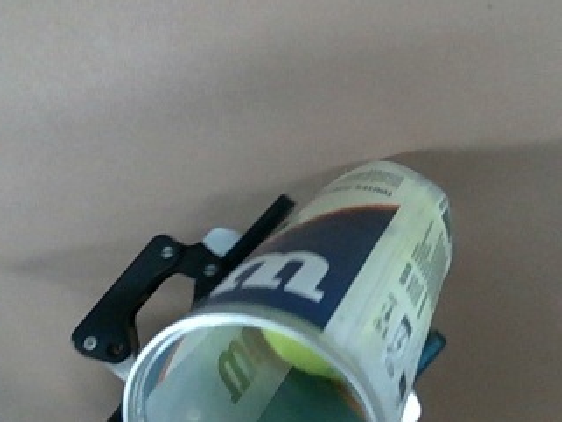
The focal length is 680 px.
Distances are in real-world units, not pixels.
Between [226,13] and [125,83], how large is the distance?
7.5 cm

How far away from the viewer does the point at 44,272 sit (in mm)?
459

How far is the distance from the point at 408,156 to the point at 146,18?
16.1 cm

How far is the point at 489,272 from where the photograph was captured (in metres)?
0.359

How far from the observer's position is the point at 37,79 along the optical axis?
41.2 centimetres

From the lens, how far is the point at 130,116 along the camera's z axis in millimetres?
399

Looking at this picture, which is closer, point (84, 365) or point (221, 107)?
point (221, 107)

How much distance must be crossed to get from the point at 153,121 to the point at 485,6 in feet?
0.625

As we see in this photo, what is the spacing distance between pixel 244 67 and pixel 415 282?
0.588 feet

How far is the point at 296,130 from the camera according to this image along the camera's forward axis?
0.369 m

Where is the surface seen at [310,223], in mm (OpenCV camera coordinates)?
(11, 5, 250)

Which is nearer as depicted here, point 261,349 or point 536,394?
point 261,349

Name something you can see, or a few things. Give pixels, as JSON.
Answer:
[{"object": "ball", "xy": [300, 349]}]

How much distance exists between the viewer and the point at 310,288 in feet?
0.635

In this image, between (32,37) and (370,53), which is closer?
(370,53)

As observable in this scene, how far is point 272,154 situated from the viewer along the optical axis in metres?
0.377

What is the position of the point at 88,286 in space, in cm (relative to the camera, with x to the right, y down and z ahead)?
(-12.8, 5.1, 45.1)

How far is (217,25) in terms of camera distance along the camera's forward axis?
364 mm
